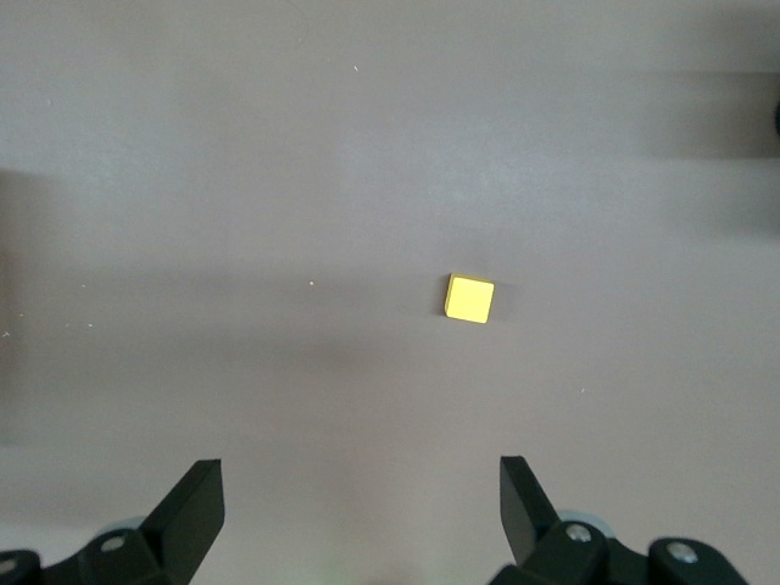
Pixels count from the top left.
**Question:** Point to the block, then give the depth in m.
**Answer:** x=469, y=299, 0.574 metres

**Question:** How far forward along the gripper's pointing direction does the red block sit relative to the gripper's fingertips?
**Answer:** no red block in view

